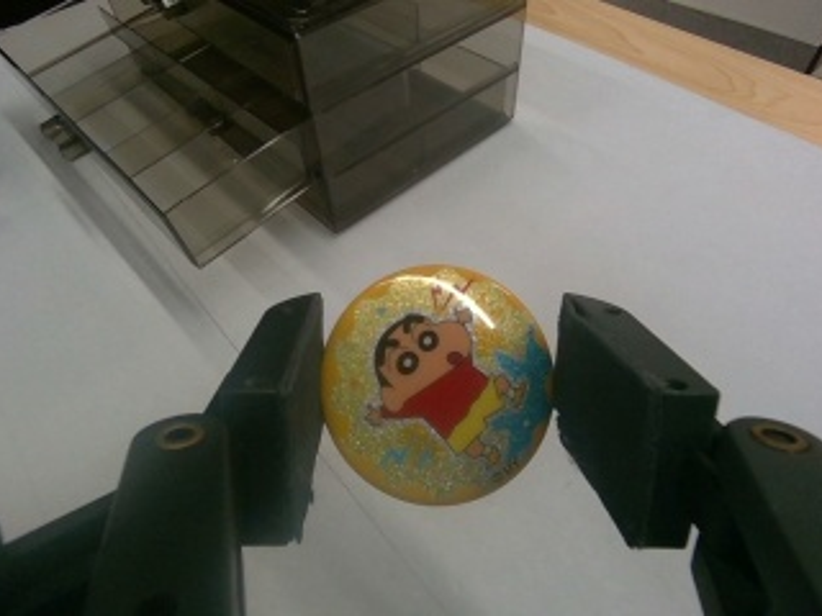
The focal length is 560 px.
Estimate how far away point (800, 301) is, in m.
0.237
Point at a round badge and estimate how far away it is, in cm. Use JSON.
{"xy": [435, 368], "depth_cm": 8.5}
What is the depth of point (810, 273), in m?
0.245
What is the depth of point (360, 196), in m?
0.275
